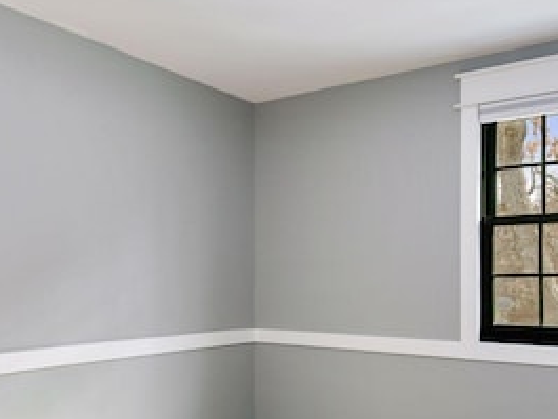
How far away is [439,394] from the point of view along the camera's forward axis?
3.50 m

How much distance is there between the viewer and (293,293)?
4131 millimetres

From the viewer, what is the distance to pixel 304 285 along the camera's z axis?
409cm

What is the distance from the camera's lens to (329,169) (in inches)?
160

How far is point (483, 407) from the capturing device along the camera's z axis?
3.36m

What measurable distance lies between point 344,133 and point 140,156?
4.29 feet

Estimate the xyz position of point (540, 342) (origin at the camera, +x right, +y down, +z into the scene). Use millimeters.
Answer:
(1370, 711, 3275)

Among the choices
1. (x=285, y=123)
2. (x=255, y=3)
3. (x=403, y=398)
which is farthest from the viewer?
(x=285, y=123)

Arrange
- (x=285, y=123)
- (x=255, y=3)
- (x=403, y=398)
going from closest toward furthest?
(x=255, y=3)
(x=403, y=398)
(x=285, y=123)

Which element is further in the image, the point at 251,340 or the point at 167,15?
the point at 251,340

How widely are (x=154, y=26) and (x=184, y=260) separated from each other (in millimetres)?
1336

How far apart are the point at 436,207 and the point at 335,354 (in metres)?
1.11

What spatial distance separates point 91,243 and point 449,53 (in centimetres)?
217

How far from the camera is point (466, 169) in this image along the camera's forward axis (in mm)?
3560

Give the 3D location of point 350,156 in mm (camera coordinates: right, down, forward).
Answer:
(437, -308, 3991)

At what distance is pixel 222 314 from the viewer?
4.01 meters

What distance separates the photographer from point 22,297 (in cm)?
280

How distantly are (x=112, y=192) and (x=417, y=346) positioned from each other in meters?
1.95

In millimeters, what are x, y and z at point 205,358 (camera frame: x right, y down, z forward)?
(-477, 963, 3854)

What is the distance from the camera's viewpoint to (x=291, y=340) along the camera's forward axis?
13.5 feet

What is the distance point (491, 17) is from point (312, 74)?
1.11 m

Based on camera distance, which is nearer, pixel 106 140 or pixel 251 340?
pixel 106 140

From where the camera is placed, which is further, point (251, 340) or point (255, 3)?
point (251, 340)
